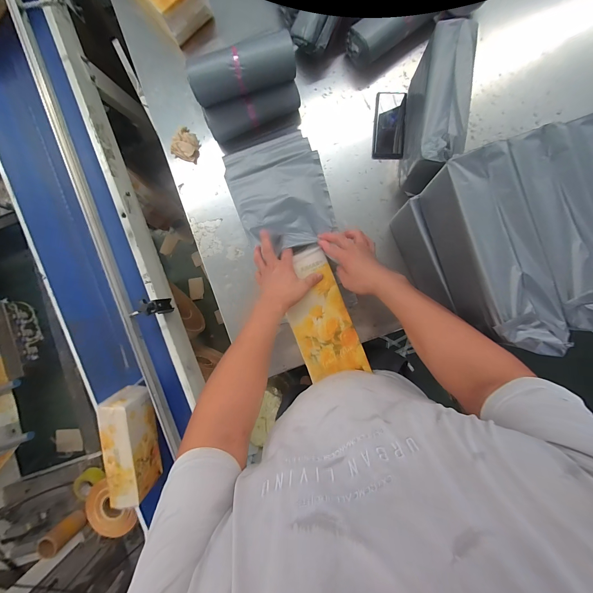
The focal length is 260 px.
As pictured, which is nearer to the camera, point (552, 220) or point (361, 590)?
point (361, 590)

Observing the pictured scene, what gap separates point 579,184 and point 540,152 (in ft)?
0.235

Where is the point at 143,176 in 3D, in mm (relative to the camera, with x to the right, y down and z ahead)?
(-923, -721, 1560)

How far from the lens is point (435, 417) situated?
0.270m

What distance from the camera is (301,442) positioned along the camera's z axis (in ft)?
1.038

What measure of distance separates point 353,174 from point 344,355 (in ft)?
1.523

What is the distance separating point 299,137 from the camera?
691mm

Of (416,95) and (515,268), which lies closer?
(515,268)

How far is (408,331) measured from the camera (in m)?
0.471

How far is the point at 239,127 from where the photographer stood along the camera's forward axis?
0.662 meters

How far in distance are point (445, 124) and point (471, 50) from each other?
18.0 cm

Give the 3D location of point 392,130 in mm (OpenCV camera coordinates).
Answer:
(252, -436, 679)

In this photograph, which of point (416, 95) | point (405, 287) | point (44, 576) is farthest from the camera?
point (44, 576)

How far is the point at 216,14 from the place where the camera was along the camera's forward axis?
2.358 ft

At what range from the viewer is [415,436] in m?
0.250

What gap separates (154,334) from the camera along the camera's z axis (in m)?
0.851

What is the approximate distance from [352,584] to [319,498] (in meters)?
0.064

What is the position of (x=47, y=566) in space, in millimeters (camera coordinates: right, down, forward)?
(-1150, 1244, 1233)

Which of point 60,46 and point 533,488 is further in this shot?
point 60,46

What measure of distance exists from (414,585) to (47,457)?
90.03 inches

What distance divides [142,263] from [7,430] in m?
1.364

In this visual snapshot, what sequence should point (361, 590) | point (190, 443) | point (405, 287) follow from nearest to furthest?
point (361, 590), point (190, 443), point (405, 287)

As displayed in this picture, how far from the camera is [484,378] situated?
1.201ft
